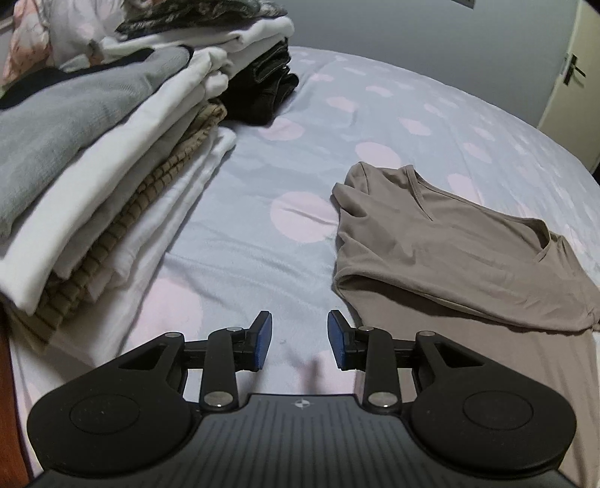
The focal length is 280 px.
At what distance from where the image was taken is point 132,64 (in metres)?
0.200

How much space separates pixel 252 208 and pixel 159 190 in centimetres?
10.6

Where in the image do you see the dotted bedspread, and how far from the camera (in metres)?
(262, 180), 0.327 metres

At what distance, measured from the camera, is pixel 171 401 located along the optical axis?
5.5 cm

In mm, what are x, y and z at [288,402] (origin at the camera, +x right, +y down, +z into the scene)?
(-3, 36, 60)

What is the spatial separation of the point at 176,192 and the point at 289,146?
0.195 metres

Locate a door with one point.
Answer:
(570, 75)

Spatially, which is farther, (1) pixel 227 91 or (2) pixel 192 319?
(1) pixel 227 91

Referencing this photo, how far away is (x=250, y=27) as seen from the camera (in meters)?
0.279

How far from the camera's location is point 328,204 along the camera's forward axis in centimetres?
31.3

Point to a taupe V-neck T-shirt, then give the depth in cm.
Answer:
(442, 247), 29.0 cm

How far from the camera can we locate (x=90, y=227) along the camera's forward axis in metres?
0.151

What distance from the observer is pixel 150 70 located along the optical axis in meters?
0.187

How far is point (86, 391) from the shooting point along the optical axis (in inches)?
1.96

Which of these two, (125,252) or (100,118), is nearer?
(100,118)

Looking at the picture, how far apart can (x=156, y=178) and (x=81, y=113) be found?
95mm

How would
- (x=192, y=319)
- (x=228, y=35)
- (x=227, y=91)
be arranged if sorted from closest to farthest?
(x=192, y=319), (x=228, y=35), (x=227, y=91)

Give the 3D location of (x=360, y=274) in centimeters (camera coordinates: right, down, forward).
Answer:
(5.1, 2.1, 23.6)

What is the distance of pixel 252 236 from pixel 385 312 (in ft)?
0.474

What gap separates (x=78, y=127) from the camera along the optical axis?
127mm
